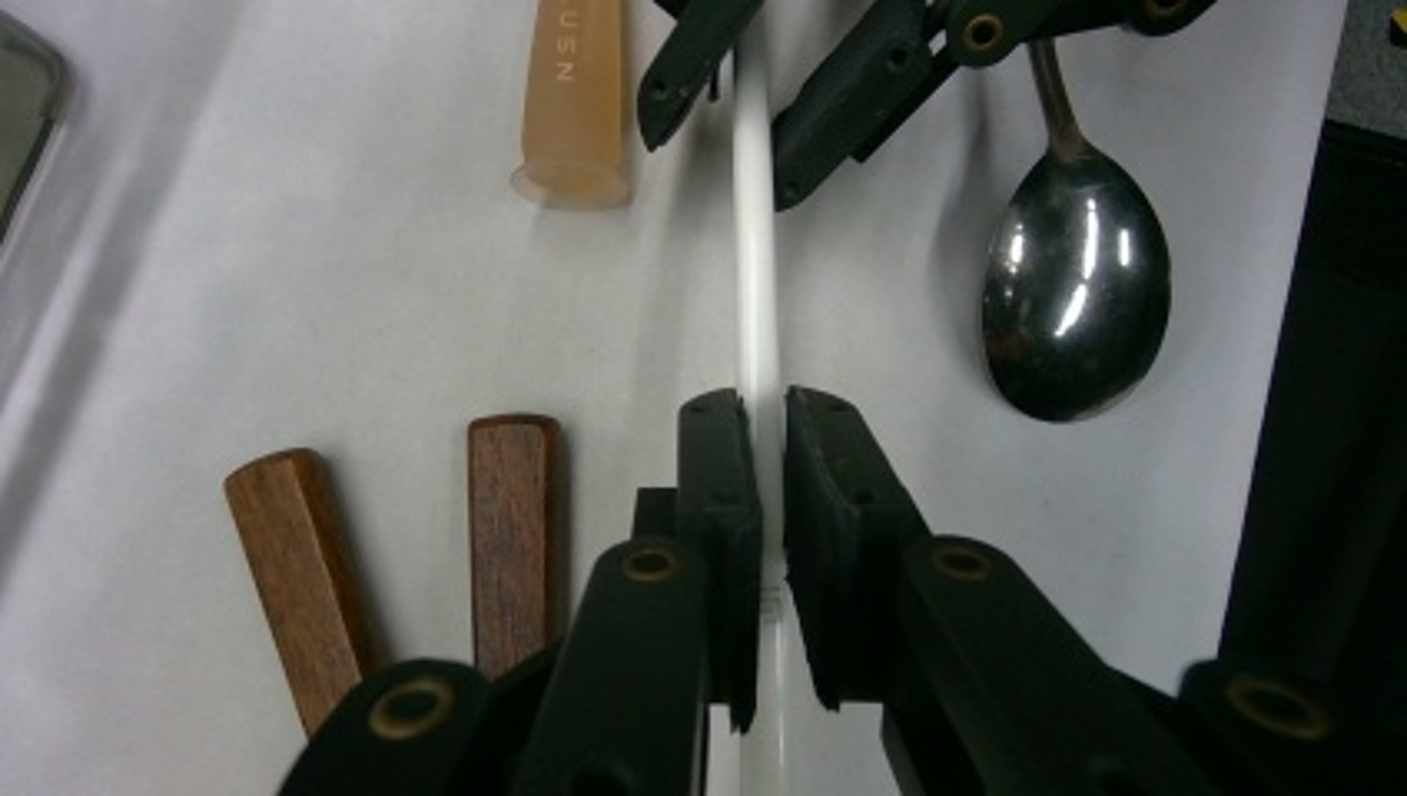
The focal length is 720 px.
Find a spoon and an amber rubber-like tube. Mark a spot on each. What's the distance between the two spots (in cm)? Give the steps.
Spoon: pixel (1076, 290), depth ≈ 13.1 cm
Amber rubber-like tube: pixel (569, 174), depth ≈ 13.2 cm
Difference in the image plane ≈ 9.5 cm
Depth difference = 13.2 − 13.1 = 0.1 cm
Distance = √(difference in the image plane² + depth difference²) = √(9.5² + 0.1²) = 9.5 cm
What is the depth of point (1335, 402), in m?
0.200
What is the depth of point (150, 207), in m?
0.140
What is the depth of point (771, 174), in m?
0.115
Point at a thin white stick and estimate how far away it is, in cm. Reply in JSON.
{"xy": [758, 349], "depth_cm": 10.2}
